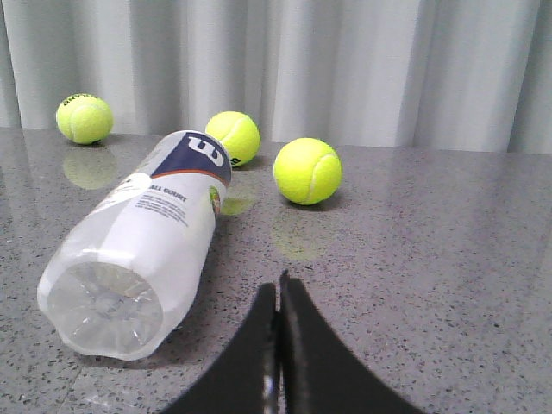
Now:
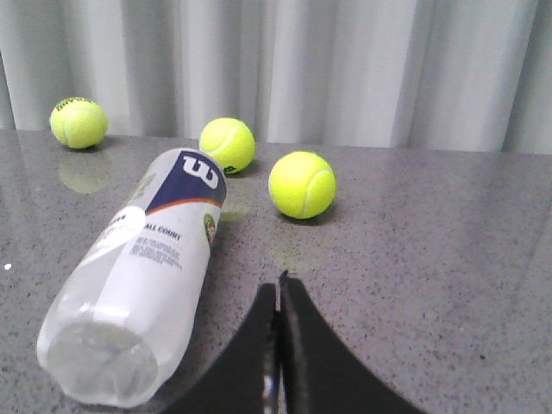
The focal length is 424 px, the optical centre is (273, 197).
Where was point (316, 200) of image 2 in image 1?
[321, 184]
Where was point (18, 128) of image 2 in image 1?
[24, 127]
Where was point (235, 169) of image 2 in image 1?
[239, 161]
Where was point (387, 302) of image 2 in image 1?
[396, 277]
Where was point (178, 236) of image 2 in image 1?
[183, 198]
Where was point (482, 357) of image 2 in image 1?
[496, 326]
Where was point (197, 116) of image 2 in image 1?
[202, 115]
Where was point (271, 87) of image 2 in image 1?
[275, 88]
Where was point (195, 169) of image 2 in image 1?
[200, 147]
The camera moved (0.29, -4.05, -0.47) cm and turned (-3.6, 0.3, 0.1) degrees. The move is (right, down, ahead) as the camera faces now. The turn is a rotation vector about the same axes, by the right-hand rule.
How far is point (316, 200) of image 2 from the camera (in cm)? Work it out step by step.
In image 1: (321, 184)
Lens distortion: small
Corrected for the turn = (321, 184) rotated by (3.6, -0.3, -0.1) degrees = (319, 157)
Parallax in y = 157 - 200 = -43 px
Pixels from centre = 157 - 197 = -40 px
Depth = (focal length * move down - pixels from centre * move ahead) / parallax = (424 * (-4.05) - (-40) * (-0.47)) / (-43) = (-1717.2 - 18.8) / (-43) = -1736 / (-43) = 40.4 cm
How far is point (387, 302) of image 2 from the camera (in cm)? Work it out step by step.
In image 1: (396, 277)
Lens distortion: small
Corrected for the turn = (396, 277) rotated by (3.6, -0.3, -0.1) degrees = (393, 249)
Parallax in y = 249 - 302 = -53 px
Pixels from centre = 249 - 197 = 52 px
Depth = (focal length * move down - pixels from centre * move ahead) / parallax = (424 * (-4.05) - 52 * (-0.47)) / (-53) = (-1717.2 - (-24.44)) / (-53) = -1692.76 / (-53) = 31.9 cm
